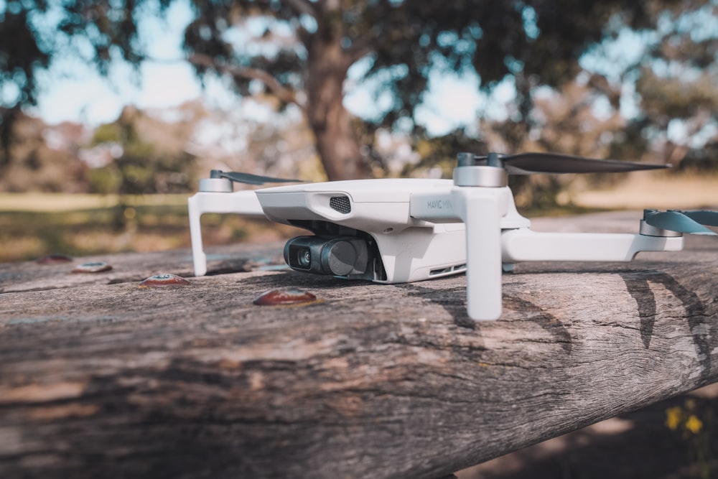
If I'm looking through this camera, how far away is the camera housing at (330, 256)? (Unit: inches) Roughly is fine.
It's roughly 14 in from the lens.

